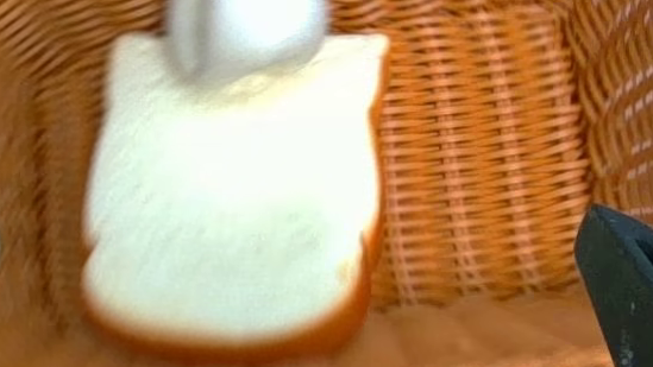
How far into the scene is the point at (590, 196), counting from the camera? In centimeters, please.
31.8 centimeters
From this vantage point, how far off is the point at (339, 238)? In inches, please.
10.0 inches
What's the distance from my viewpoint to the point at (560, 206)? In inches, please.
12.4 inches
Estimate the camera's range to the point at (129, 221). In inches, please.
10.1 inches
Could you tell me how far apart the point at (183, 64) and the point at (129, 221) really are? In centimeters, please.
6.7 centimeters
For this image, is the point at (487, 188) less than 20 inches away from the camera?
yes
